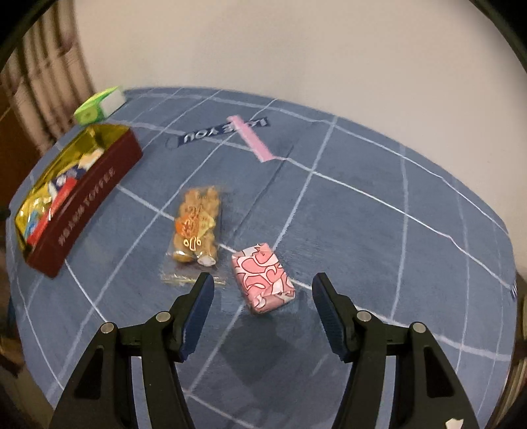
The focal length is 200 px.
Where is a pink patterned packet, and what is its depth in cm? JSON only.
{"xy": [262, 279], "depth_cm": 13.7}
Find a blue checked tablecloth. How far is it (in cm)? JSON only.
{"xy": [362, 214], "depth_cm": 19.5}
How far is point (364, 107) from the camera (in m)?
0.267
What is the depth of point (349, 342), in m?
0.063
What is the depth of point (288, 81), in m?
0.296
